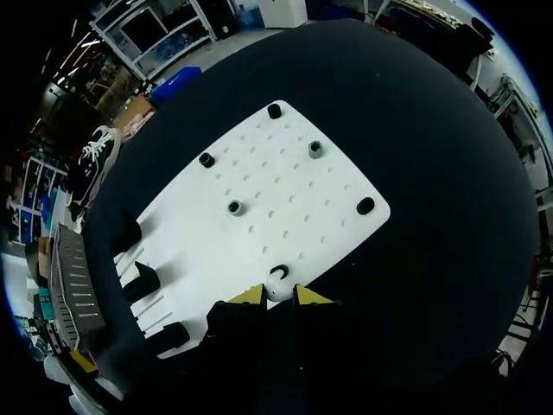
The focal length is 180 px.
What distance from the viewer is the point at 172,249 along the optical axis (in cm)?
15.4

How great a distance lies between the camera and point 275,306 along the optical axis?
0.135 meters

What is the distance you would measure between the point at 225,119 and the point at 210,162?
66mm

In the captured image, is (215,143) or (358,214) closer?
(358,214)

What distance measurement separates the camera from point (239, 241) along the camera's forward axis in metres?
0.143

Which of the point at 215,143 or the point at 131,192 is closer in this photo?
the point at 215,143

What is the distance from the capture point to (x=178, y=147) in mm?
188

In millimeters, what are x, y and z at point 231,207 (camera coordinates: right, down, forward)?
(-38, -8, 138)

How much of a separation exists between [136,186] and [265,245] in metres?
0.208

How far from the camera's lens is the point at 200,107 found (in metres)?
0.197

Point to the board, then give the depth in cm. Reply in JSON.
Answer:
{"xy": [285, 181], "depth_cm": 14.6}

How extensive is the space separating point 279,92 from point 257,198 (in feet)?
0.443

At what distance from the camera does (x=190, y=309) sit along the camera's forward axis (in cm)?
14.0

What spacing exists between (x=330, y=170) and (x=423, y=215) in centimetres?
9.5

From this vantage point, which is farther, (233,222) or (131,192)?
(131,192)

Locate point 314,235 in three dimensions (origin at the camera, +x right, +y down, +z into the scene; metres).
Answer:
(0.025, 0.014, 0.134)

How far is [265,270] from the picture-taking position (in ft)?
0.445

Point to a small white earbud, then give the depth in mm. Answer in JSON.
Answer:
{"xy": [278, 278], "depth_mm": 128}

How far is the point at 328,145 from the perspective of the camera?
0.146 meters
